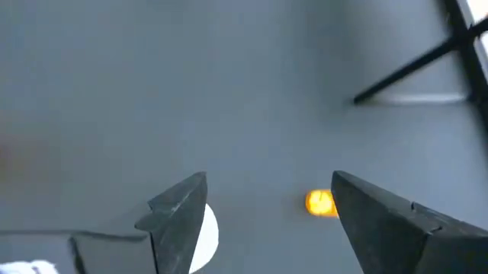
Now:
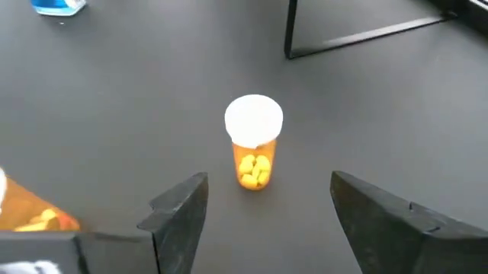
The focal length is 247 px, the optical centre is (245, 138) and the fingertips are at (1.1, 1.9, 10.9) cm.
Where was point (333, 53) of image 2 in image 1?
[392, 109]
